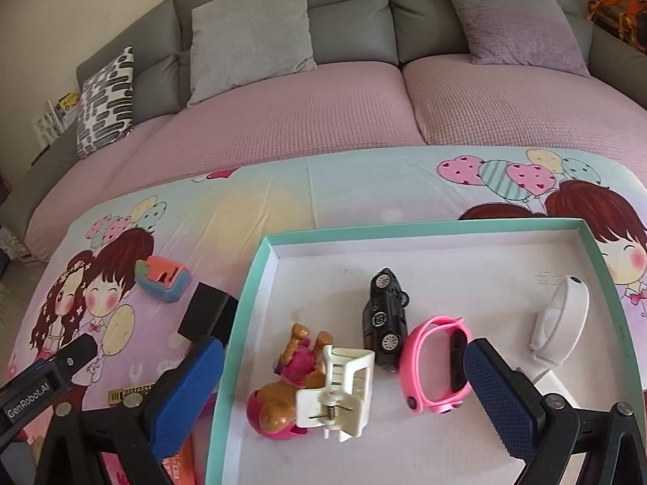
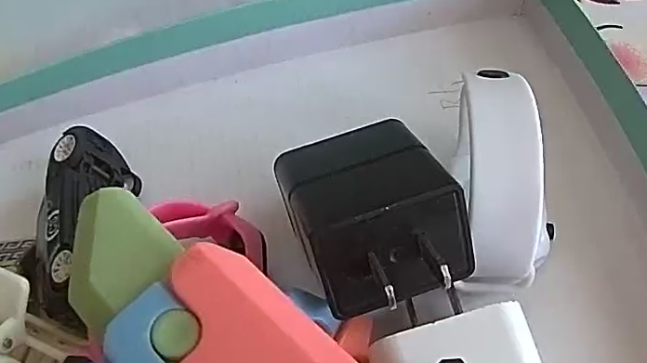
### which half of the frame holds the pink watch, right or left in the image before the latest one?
right

